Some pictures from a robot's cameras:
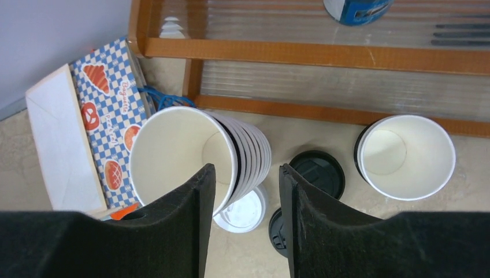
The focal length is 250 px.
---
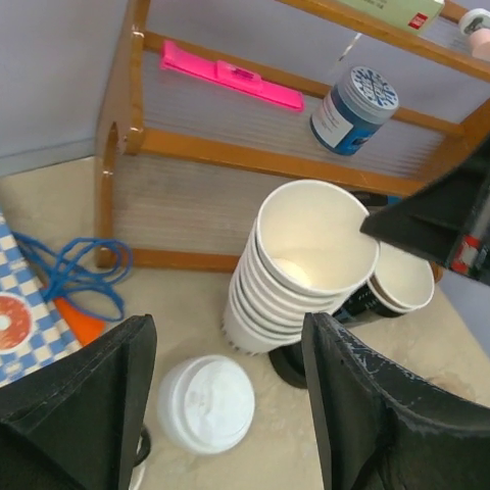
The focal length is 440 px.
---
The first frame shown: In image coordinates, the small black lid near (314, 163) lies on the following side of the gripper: right.
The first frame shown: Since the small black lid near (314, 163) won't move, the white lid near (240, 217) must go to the right in the image to meet it.
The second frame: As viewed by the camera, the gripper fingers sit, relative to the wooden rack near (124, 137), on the right.
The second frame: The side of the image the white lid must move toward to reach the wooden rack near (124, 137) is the left.
